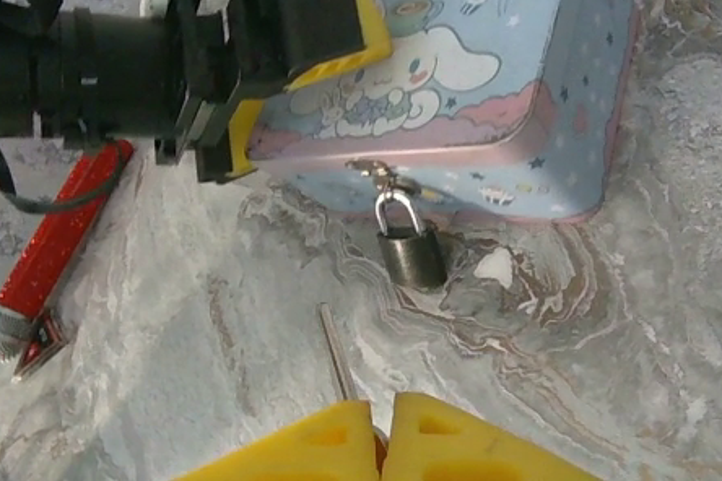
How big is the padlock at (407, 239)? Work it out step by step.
Physical size ~ 5.2 cm
Edges: (394, 187), (421, 290)
Size in pixels = sqrt((421 - 394)**2 + (290 - 187)**2) = 106 px
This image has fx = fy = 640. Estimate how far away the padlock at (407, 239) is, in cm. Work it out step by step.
Depth = focal length * physical size / size in pixels = 640 * 5.2 / 106 = 31.4 cm
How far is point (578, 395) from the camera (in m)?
0.25
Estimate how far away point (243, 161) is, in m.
0.35
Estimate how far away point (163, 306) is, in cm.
46.8
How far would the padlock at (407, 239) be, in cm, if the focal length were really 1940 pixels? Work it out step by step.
Depth = focal length * physical size / size in pixels = 1940 * 5.2 / 106 = 95.2 cm
